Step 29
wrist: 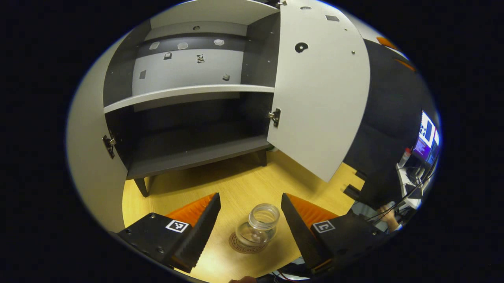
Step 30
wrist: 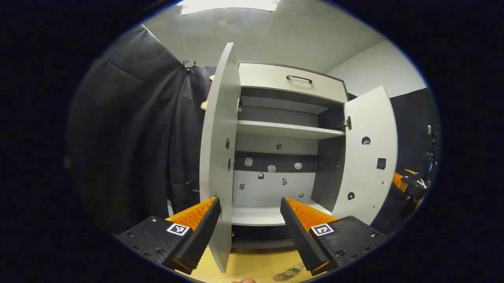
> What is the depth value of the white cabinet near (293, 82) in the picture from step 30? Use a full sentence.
The distance between the lens and the white cabinet near (293, 82) in the picture from step 30 is 422 millimeters.
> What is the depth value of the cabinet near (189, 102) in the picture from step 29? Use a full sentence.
The z-distance from the camera to the cabinet near (189, 102) in the picture from step 29 is 450 millimeters.
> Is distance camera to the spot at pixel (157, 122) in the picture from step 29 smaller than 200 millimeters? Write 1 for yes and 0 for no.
0
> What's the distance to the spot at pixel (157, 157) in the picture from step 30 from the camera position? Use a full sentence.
The range from the camera to the spot at pixel (157, 157) in the picture from step 30 is 488 millimeters.
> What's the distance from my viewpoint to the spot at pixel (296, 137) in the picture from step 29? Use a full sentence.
The distance from the camera to the spot at pixel (296, 137) in the picture from step 29 comes out to 291 millimeters.
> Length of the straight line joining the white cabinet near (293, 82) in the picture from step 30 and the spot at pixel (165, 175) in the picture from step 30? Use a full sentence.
Going straight from the white cabinet near (293, 82) in the picture from step 30 to the spot at pixel (165, 175) in the picture from step 30 covers 781 millimeters.
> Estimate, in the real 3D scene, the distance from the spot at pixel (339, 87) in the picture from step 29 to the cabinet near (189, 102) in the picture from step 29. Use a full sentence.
Measured point to point, the spot at pixel (339, 87) in the picture from step 29 and the cabinet near (189, 102) in the picture from step 29 are 511 millimeters apart.
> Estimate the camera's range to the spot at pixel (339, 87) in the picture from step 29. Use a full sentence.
The distance between the lens and the spot at pixel (339, 87) in the picture from step 29 is 171 millimeters.
